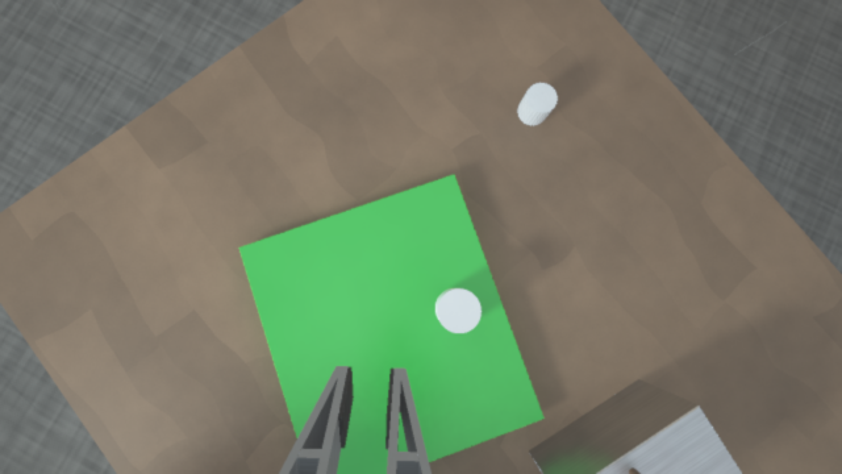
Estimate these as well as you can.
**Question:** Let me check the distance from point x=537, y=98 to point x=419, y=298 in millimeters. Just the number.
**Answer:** 147

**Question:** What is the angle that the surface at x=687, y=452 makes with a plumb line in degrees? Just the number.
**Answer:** 90

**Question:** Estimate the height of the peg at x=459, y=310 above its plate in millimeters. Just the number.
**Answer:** 21

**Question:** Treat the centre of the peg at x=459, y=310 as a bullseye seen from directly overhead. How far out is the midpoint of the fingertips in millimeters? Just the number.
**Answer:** 42

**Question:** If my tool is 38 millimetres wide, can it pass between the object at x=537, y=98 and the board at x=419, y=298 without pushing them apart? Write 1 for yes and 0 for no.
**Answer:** 1

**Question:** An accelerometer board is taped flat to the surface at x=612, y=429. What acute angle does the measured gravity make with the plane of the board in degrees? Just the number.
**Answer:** 0

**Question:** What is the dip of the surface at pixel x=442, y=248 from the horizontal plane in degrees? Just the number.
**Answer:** 0

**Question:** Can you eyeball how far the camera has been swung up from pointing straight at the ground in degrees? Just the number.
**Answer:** 6

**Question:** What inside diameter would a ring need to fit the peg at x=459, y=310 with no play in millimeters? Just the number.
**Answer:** 25

